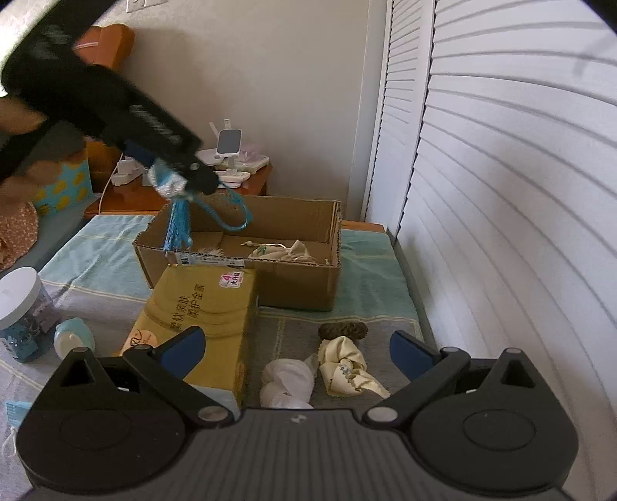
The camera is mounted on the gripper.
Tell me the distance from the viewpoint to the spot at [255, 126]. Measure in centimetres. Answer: 86.7 centimetres from the camera.
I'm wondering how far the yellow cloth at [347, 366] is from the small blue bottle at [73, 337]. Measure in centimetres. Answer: Close to 24.9 centimetres.
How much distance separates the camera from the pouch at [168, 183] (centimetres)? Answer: I'd say 21.7 centimetres.
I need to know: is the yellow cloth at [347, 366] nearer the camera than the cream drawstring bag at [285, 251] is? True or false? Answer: True
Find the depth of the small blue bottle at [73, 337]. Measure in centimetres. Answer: It's roughly 20.3 centimetres from the lens.
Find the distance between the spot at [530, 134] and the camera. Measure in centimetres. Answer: Looks like 13.7 centimetres.
